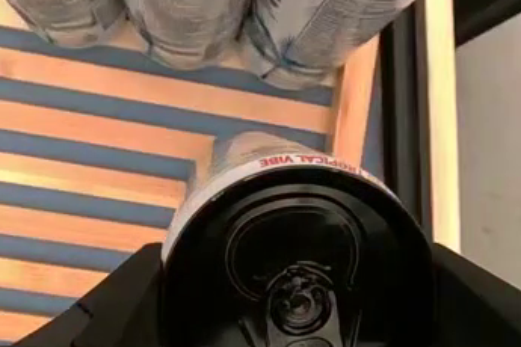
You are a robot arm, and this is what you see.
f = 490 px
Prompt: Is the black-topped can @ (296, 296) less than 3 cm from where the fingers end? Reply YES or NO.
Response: YES

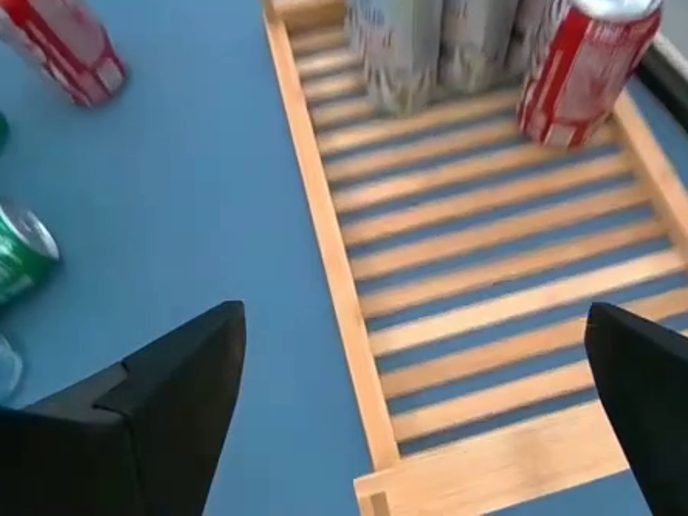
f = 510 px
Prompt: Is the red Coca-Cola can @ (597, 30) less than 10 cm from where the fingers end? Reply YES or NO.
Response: NO

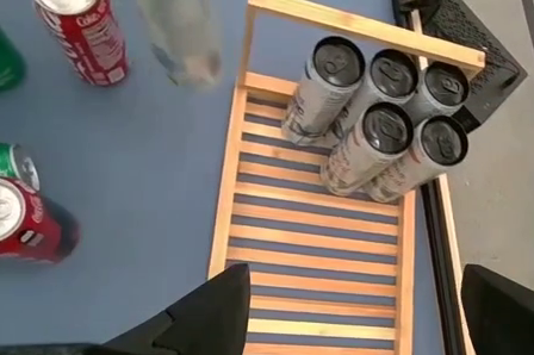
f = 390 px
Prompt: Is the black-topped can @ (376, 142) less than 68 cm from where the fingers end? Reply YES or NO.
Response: YES

